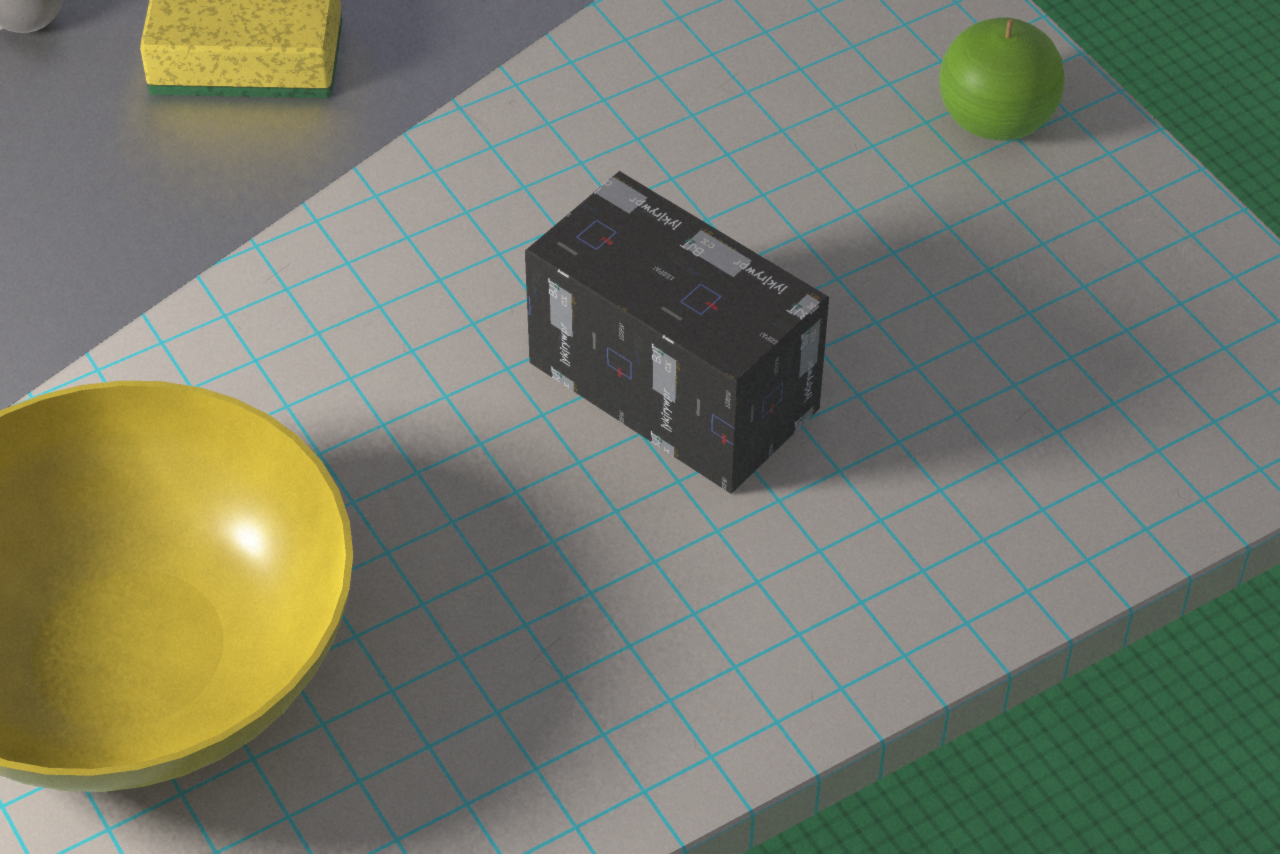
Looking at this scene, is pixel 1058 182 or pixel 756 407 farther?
pixel 1058 182

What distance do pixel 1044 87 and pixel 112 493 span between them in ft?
1.585

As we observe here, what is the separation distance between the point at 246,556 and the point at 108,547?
0.062 meters

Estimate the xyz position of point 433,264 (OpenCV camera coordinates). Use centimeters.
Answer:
(-9.8, -7.7, 129.0)

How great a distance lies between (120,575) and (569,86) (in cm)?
36.1

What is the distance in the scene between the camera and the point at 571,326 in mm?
1205

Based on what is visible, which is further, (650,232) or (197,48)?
(197,48)

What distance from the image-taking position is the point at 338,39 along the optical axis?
54.36 inches

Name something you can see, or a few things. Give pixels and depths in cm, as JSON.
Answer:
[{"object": "sponge", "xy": [241, 47], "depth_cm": 133.6}]

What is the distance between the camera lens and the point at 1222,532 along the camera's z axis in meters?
1.190

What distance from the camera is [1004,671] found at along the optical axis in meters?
1.143

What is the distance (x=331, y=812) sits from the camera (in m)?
1.098

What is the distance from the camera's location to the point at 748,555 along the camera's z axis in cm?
118.1

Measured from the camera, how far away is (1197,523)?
1193 millimetres

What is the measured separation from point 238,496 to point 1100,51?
161.4cm

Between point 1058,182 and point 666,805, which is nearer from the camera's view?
point 666,805

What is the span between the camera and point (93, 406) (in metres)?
1.165

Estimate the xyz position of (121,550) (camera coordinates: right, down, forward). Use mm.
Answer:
(-224, 53, 1174)
